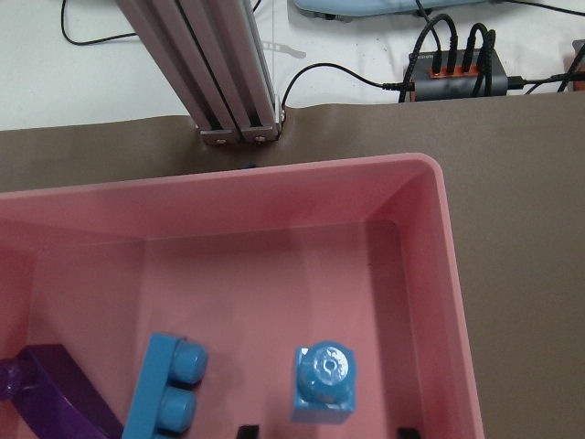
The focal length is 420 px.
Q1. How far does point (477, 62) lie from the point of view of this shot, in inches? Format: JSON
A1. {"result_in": 17.4}

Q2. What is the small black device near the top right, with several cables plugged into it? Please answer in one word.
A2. Hub

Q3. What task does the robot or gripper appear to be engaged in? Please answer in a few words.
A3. Picking up toy blocks

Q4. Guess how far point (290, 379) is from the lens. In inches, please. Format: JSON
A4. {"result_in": 12.1}

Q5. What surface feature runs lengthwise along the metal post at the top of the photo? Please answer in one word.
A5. Grooves

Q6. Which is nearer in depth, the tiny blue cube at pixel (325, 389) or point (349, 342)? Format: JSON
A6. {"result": "tiny blue cube at pixel (325, 389)"}

